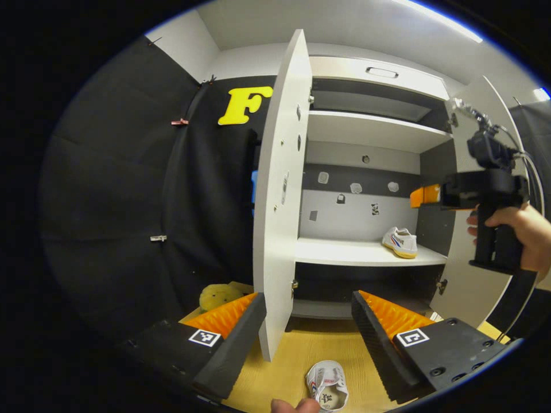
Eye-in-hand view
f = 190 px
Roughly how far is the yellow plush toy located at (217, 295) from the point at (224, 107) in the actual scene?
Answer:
Around 1067 millimetres
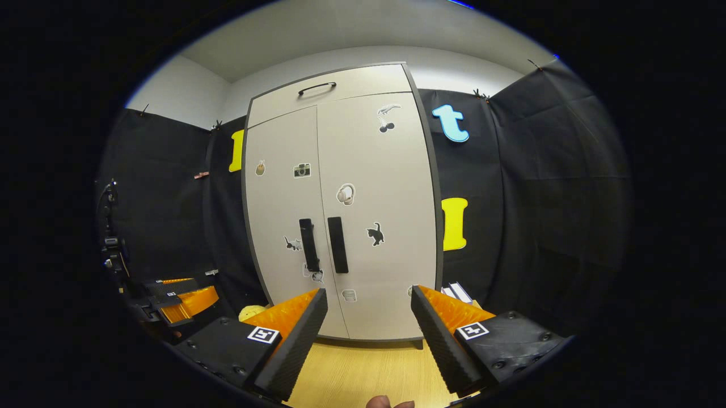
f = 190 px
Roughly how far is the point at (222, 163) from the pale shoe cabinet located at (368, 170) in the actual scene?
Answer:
Around 1112 millimetres
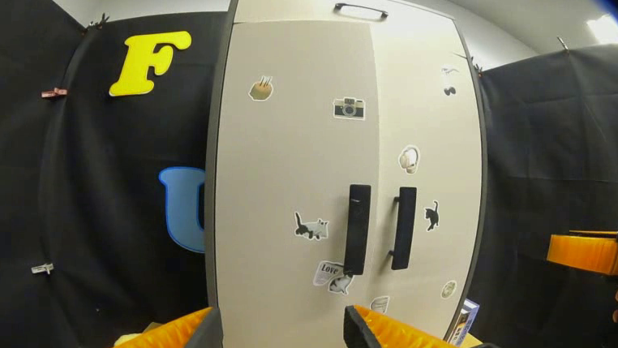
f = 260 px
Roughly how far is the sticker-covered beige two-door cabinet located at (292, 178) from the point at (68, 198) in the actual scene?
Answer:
Around 821 millimetres
